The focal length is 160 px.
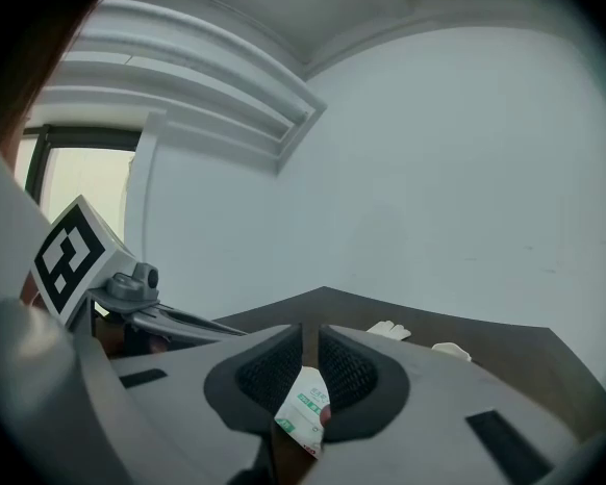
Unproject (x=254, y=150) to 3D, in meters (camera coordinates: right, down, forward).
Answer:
(-0.441, -0.836, 1.290)

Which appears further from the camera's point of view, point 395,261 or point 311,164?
point 311,164

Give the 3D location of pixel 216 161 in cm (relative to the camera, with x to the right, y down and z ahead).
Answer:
(-67.2, -62.4, 106.4)

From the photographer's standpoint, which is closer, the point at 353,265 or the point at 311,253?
the point at 353,265

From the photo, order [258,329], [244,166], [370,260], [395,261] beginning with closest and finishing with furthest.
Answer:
[258,329], [395,261], [370,260], [244,166]

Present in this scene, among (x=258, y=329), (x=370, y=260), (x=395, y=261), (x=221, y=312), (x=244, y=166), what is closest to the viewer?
(x=258, y=329)

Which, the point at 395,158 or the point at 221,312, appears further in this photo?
the point at 221,312

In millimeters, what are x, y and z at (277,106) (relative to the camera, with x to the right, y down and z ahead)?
(-218, -1122, 1067)

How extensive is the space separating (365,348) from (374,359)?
0.01 meters

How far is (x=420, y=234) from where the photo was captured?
0.64m

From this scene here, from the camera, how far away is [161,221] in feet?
2.72

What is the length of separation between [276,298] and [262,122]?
1.64 m

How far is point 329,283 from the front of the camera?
3.271 ft

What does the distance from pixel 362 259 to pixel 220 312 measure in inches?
42.29

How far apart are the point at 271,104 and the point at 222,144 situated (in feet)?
1.67

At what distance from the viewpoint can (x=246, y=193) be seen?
1248mm

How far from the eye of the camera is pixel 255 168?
51.42 inches

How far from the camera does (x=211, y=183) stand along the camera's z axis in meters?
1.05

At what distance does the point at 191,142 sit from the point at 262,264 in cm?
113.0

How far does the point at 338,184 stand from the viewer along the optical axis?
0.97m

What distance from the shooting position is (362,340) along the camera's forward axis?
3.00 inches

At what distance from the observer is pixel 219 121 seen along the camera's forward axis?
3.376 feet

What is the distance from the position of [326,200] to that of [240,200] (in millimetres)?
690
